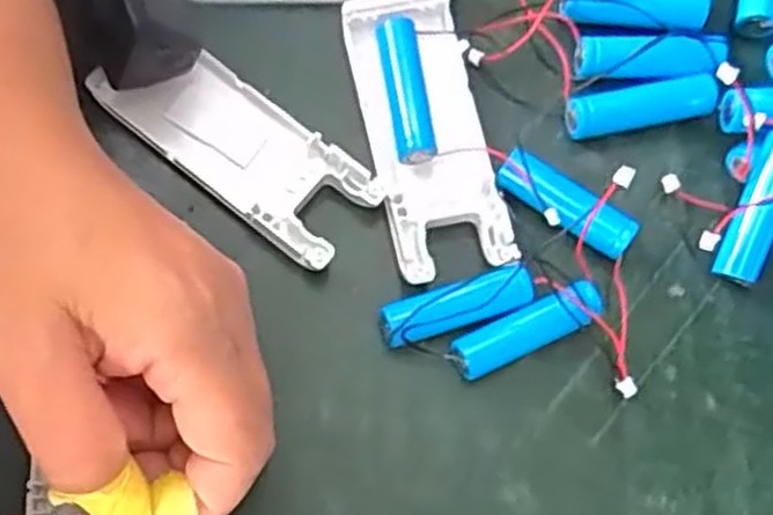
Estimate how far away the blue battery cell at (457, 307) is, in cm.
29.2
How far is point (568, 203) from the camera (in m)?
0.290
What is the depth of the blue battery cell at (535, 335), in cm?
29.0
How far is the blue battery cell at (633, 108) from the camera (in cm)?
30.5
